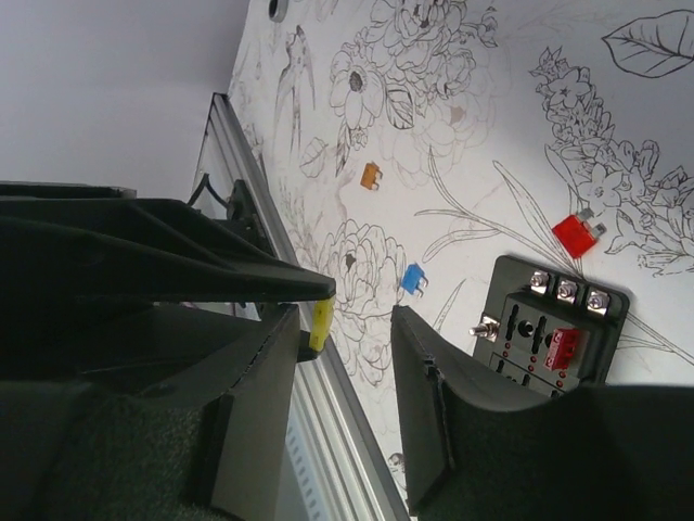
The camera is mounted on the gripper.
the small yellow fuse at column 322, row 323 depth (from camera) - 15.5 cm.
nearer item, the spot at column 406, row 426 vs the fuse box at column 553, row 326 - The spot at column 406, row 426.
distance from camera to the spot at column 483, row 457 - 5.2 cm.
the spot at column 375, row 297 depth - 34.3 cm.
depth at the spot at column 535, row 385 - 20.2 cm.
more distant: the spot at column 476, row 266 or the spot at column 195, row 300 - The spot at column 476, row 266.
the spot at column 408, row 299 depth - 30.9 cm.
